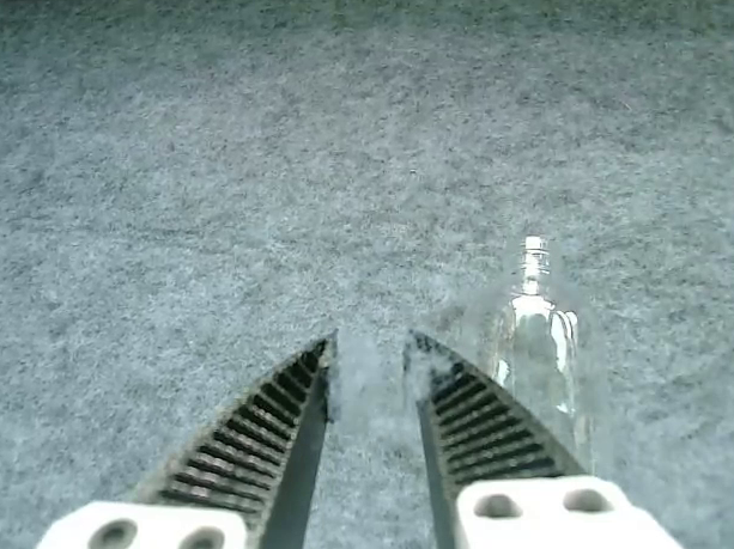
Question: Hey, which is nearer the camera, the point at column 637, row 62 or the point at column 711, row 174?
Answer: point at column 711, row 174

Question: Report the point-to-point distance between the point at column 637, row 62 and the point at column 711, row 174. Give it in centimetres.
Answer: 6.9

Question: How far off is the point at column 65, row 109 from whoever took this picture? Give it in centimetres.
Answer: 27.6

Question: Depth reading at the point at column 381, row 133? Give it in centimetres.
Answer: 24.2

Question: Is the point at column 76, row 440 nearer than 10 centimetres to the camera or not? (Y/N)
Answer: N.

